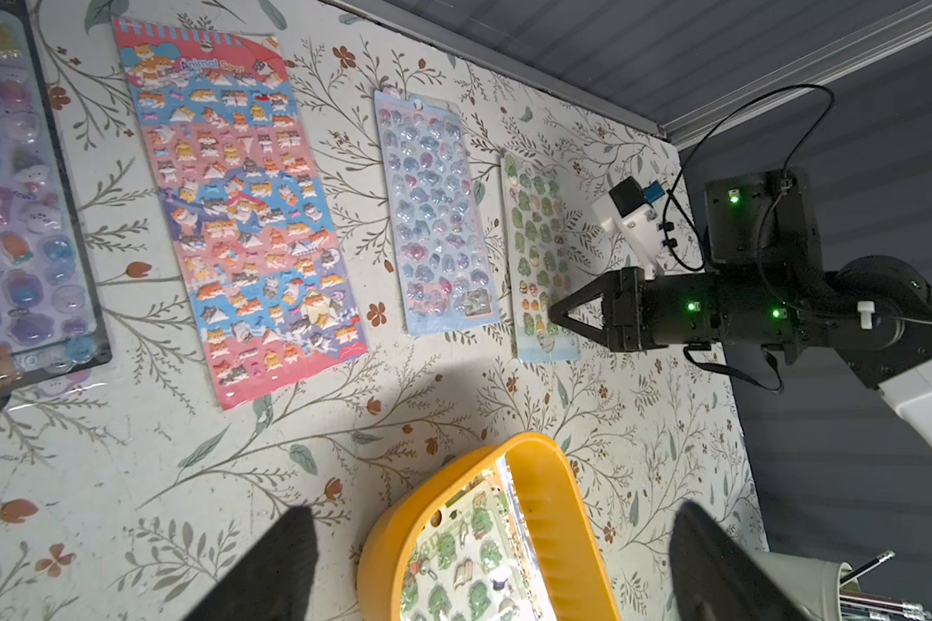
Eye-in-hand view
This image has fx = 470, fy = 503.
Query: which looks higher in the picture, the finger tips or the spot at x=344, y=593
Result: The finger tips.
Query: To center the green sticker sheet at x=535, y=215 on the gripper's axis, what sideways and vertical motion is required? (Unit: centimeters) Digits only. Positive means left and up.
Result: (-4.8, -9.3)
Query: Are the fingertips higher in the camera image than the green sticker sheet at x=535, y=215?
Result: No.
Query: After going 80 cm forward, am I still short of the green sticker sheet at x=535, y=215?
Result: No.
